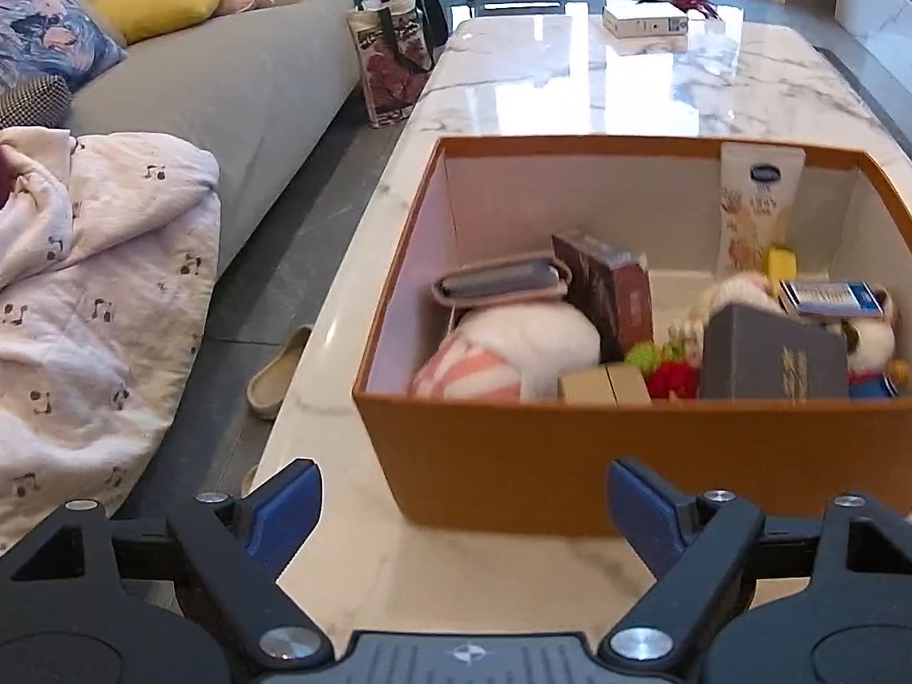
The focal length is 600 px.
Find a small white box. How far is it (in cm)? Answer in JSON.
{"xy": [643, 22], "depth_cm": 77.4}
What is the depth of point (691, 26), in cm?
81.6
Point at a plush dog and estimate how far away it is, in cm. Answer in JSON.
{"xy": [873, 350], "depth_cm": 26.8}
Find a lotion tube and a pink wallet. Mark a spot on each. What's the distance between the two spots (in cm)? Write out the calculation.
Lotion tube: at (756, 213), depth ≈ 35.7 cm
Pink wallet: at (500, 283), depth ≈ 32.6 cm
Gap across the image ≈ 18.0 cm
Depth gap = 35.7 - 32.6 = 3.1 cm
Straight-line distance = √(gap across the image² + depth gap²) = √(18.0² + 3.1²) = 18.3 cm
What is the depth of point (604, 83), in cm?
67.4
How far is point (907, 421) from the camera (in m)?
0.192
